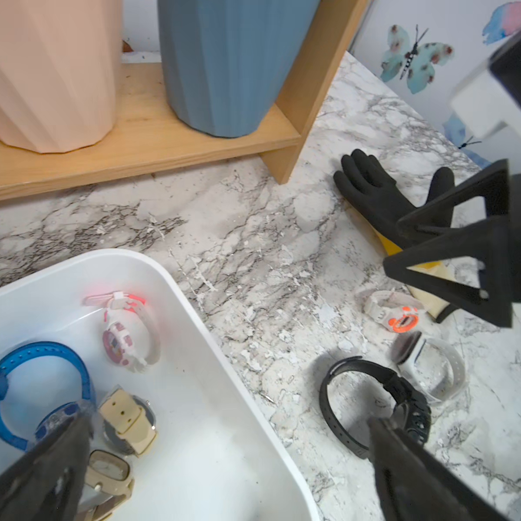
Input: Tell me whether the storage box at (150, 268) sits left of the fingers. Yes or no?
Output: Yes
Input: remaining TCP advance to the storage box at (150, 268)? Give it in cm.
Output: Around 13.9 centimetres
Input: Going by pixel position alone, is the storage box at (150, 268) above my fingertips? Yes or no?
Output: Yes
